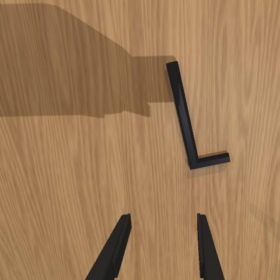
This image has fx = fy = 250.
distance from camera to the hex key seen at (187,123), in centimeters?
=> 19.5 cm
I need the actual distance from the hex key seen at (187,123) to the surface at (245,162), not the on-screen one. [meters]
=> 0.063 m
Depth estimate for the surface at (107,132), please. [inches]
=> 8.5 in
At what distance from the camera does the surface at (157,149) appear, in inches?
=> 8.4 in
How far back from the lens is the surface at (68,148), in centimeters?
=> 22.5 cm
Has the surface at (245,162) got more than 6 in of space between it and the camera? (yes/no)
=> yes
